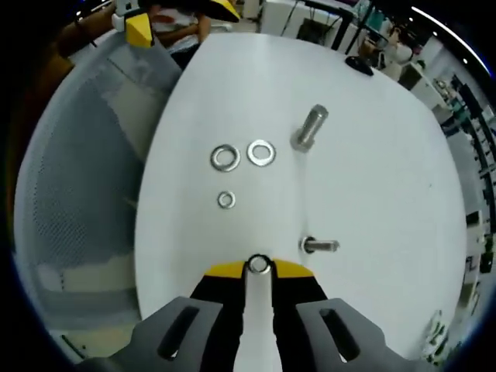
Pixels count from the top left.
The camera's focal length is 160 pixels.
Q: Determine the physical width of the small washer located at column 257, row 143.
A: 35 millimetres
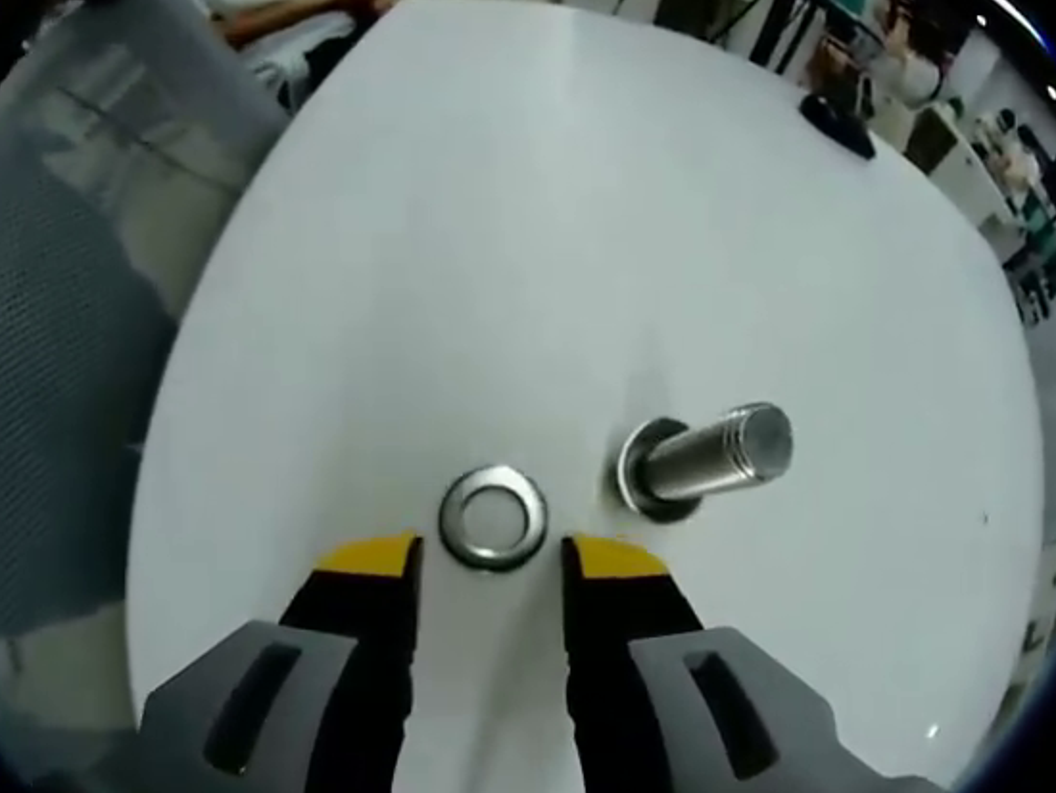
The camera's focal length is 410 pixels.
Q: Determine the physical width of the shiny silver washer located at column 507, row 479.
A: 35 millimetres
